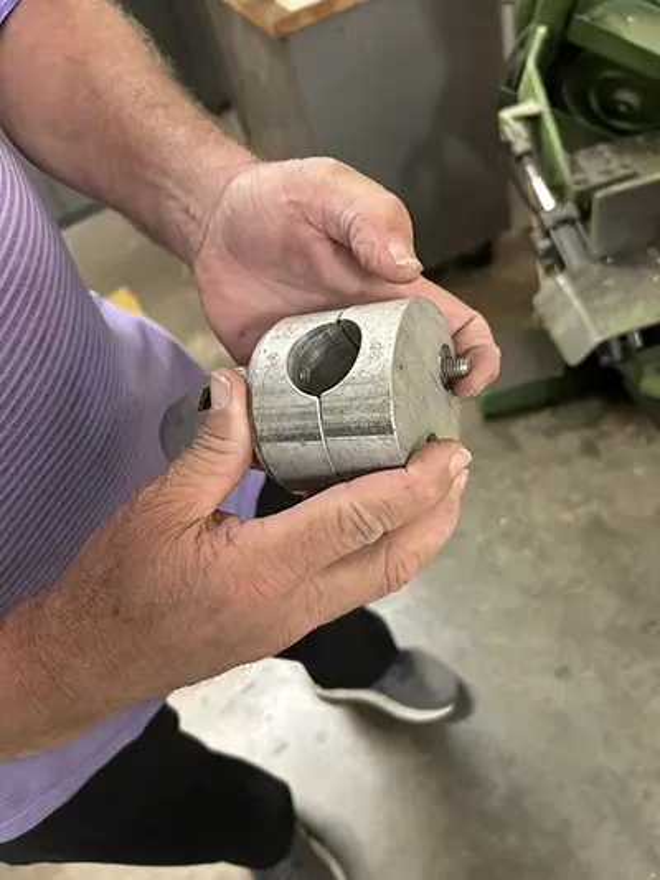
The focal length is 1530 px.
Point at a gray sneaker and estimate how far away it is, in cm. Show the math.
Position in the image: (408, 690)
Edge pixels: (319, 695), (461, 687)
Span in the image = √((461 − 319)² + (695 − 687)²) = 142 px
Real span ≈ 17.0 cm
Distance from the camera = focal length × real span ÷ span in the image = 1530 × 17.0 ÷ 142 = 183.2 cm
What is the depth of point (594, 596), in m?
1.880
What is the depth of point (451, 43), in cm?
206.5
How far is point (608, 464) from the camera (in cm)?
201.9
